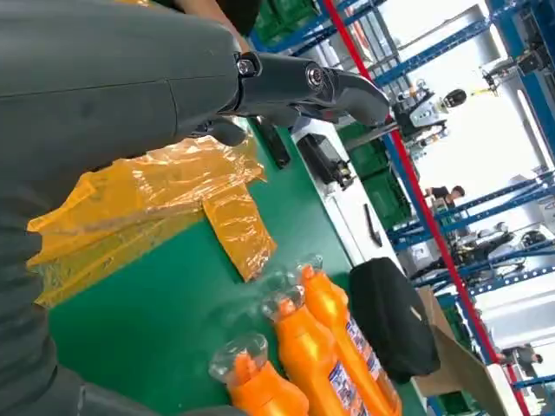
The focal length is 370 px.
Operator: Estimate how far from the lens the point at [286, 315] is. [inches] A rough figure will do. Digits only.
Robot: 18
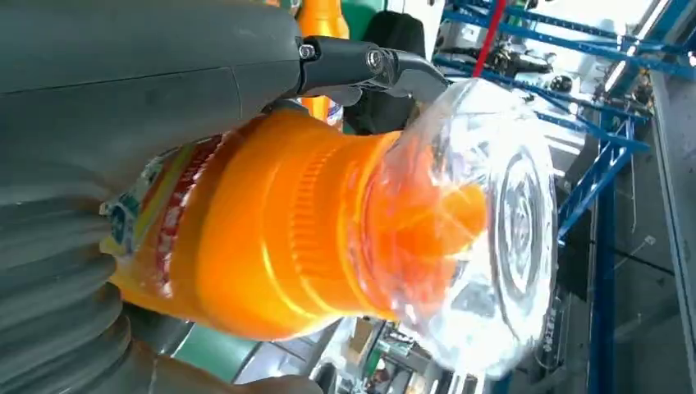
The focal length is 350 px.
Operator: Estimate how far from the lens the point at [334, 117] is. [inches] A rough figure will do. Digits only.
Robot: 21
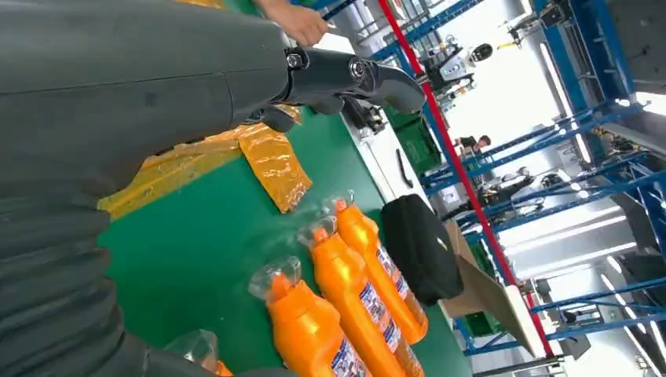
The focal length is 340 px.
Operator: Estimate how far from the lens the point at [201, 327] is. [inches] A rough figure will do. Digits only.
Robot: 12
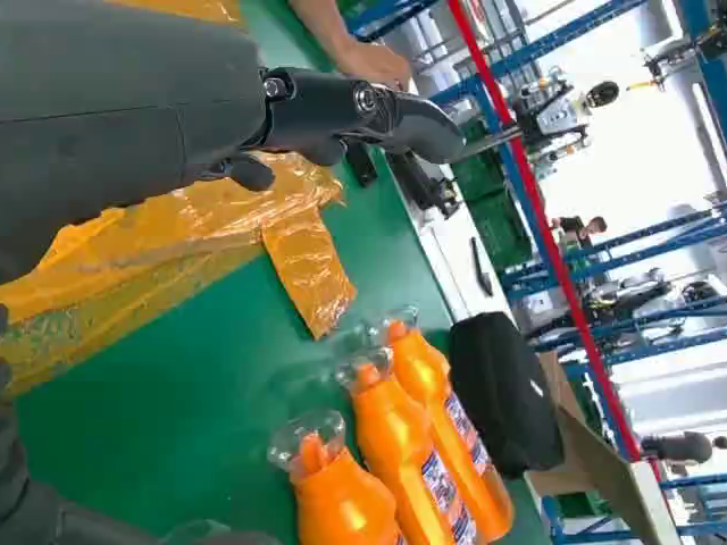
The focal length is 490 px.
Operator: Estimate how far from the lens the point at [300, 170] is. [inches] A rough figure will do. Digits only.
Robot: 21
